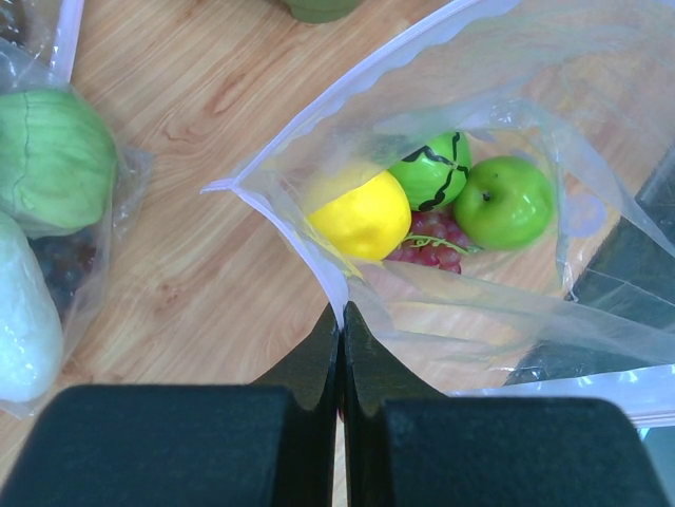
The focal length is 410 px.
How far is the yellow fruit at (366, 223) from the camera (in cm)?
27.8
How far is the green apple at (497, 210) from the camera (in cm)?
32.5
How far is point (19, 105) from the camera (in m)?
0.243
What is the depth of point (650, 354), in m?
0.388
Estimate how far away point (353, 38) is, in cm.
39.4
